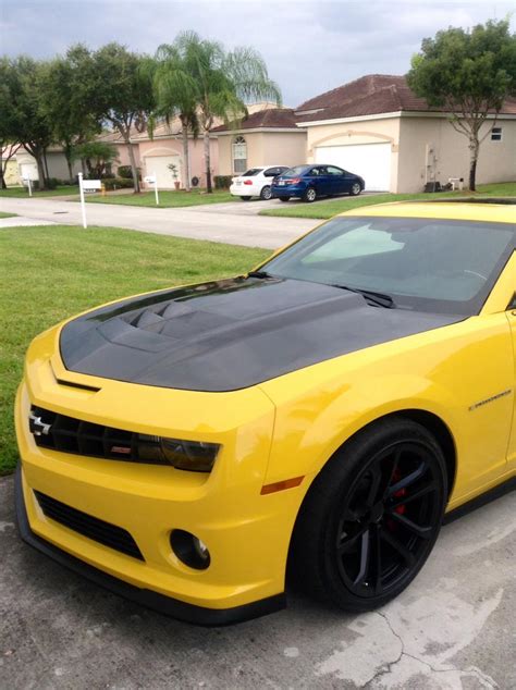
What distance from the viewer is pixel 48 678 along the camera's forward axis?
2.16 metres

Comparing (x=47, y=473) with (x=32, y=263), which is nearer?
(x=47, y=473)

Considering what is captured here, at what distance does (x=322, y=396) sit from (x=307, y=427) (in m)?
0.13

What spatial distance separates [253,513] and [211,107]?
30.9 m

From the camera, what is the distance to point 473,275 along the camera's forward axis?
3066 millimetres

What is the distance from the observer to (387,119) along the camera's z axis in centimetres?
2694

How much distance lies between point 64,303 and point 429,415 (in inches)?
227

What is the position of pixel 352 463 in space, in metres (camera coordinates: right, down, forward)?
(0.32, 0.40, 2.20)

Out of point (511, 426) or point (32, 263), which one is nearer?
point (511, 426)

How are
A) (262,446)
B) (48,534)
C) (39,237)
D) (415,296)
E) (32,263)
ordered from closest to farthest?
(262,446)
(48,534)
(415,296)
(32,263)
(39,237)

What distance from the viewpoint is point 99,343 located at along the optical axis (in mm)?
2721

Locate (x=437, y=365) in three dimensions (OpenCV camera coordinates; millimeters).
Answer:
(696, 78, 2518)

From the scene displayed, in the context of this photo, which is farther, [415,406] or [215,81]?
[215,81]

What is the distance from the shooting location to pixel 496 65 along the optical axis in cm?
2330

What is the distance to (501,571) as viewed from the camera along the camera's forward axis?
108 inches

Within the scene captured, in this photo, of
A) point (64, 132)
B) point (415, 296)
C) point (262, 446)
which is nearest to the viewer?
point (262, 446)

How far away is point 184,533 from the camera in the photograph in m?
2.12

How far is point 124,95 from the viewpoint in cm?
3394

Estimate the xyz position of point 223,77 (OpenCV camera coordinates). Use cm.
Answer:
(-164, -1275, 3092)

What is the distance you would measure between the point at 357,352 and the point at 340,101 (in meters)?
34.2

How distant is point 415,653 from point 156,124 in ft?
111

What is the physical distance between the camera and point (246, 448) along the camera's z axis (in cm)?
202

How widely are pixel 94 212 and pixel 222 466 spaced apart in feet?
76.9
